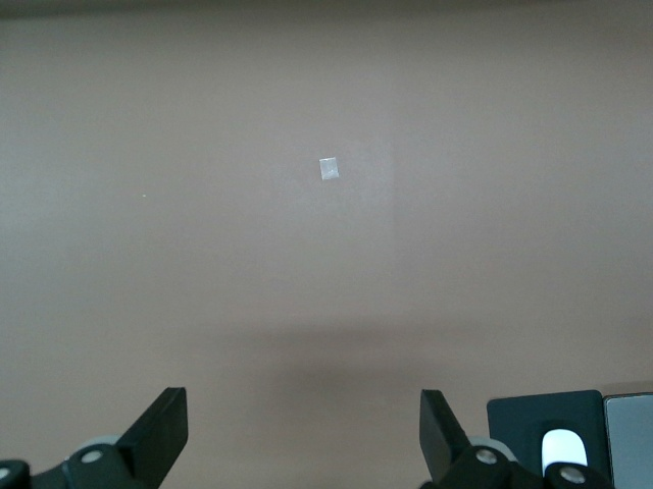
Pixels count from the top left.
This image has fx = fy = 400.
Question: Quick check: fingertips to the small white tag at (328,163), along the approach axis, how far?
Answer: 42.4 centimeters in the pointing direction.

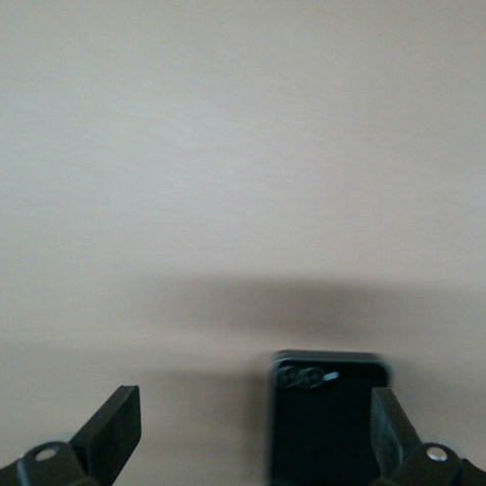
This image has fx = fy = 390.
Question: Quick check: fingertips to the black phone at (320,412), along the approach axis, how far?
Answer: 5.4 centimeters in the pointing direction.

